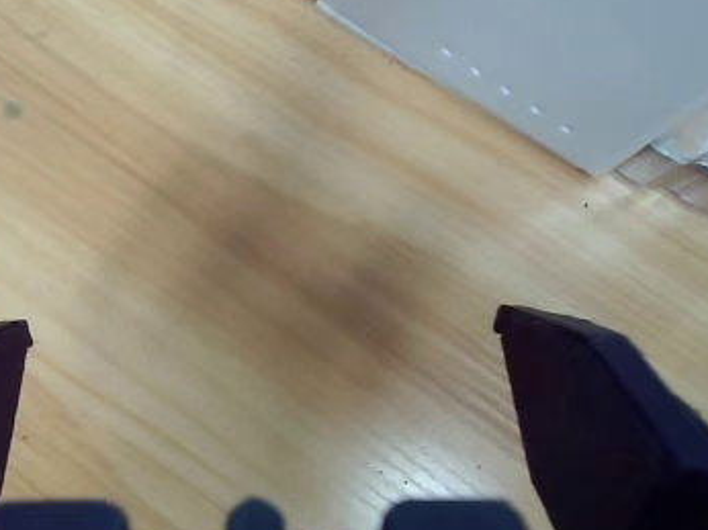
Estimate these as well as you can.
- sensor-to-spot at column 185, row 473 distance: 221 mm
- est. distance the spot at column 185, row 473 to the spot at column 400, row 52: 180 mm
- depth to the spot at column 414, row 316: 236 mm
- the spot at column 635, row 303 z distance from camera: 241 mm
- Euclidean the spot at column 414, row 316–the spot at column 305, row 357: 44 mm
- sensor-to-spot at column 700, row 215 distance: 248 mm
